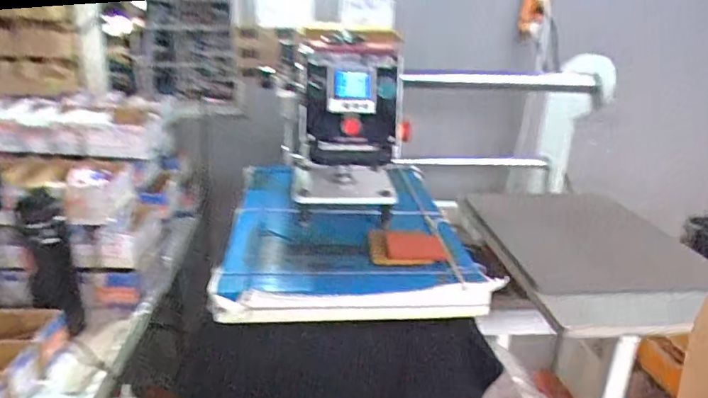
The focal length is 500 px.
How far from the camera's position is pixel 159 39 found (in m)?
1.649

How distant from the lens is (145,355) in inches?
67.86

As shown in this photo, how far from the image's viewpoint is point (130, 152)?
1.145 meters

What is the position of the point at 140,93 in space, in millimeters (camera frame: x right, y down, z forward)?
(-701, -347, 1630)

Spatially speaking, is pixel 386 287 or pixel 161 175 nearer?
pixel 386 287

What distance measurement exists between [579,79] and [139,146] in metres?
1.033

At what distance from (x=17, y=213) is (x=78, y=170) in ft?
0.699

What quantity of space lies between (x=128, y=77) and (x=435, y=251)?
4.062 ft

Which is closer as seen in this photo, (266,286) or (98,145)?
(266,286)

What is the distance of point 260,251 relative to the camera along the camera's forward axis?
2.815 feet

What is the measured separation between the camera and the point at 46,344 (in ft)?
2.713

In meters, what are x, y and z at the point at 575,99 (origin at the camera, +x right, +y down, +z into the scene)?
(0.537, -0.241, 1.205)

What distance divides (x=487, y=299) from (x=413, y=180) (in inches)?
25.88

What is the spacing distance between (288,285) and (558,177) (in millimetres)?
961

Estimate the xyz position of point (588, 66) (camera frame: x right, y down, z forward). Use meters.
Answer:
(0.550, -0.310, 1.167)

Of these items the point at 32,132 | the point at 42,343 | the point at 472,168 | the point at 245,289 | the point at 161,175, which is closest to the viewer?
the point at 245,289

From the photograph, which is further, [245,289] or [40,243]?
[40,243]

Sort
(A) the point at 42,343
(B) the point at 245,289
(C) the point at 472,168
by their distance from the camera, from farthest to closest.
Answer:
(C) the point at 472,168 > (A) the point at 42,343 > (B) the point at 245,289

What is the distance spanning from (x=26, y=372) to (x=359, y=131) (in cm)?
61.7

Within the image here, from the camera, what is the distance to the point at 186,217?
4.472 feet

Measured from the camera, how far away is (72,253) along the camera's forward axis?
0.926m

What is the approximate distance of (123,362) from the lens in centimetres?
88.4

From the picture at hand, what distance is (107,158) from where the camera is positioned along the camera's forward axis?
1150 millimetres
